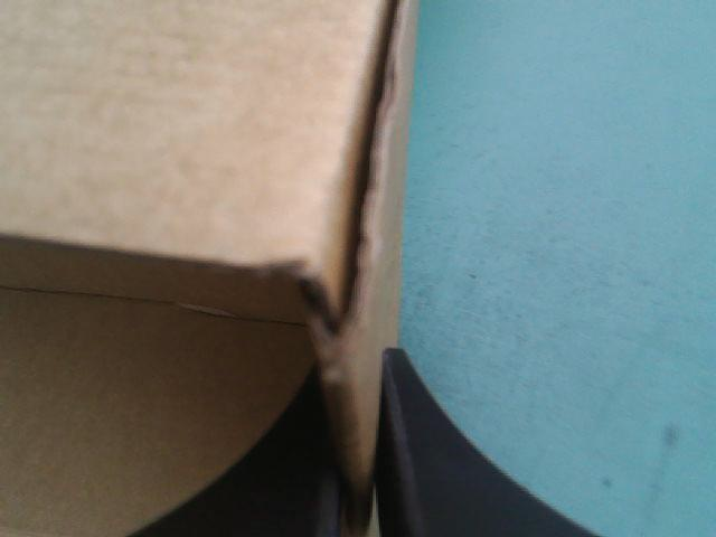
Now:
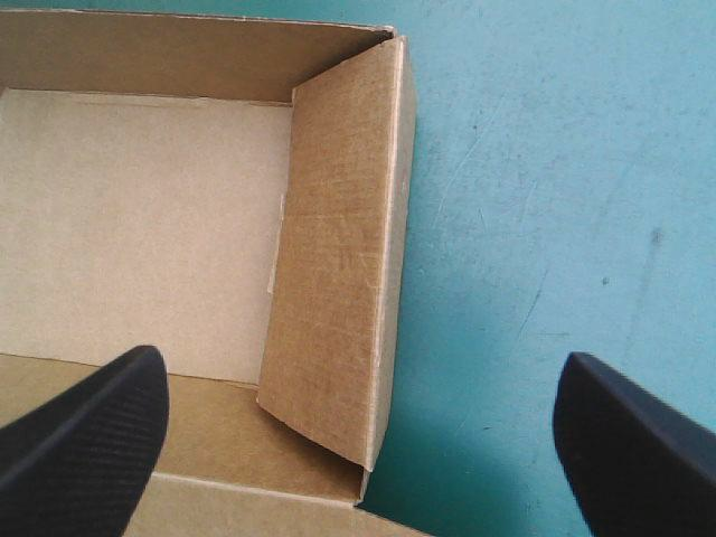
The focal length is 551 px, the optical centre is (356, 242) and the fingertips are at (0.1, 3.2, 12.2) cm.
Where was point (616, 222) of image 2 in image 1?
[625, 410]
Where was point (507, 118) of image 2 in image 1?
[510, 272]
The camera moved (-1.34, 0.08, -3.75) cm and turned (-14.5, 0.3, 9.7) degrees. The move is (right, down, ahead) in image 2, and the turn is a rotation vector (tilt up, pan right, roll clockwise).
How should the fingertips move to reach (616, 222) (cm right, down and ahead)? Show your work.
In image 1: (625, 410)
Lens distortion: small, but the shift is too small to rely on once the turn is undone
Depth by eye ~ 31.7 cm
Right of the camera ~ 14.8 cm
Down from the camera ~ -1.2 cm
Offset = (right, down, depth) - fingertips = (14.8, -1.2, 31.7) - (0.1, 3.2, 12.2) = (14.7, -4.4, 19.5) cm
Is that point where the fingertips would close? no
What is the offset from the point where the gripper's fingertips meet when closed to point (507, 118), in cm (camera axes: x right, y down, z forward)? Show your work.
In image 1: (510, 272)
Lens distortion: small, but the shift is too small to rely on once the turn is undone
Depth by eye ~ 33.2 cm
Right of the camera = (x - centre x) * depth / focal length = (507 - 356) * 33.2 / 551 = 9.1 cm
Down from the camera = (y - centre y) * depth / focal length = (118 - 242) * 33.2 / 551 = -7.5 cm
Offset = (right, down, depth) - fingertips = (9.1, -7.5, 33.2) - (0.1, 3.2, 12.2) = (9.0, -10.7, 21.0) cm
Is that point where the fingertips would close? no
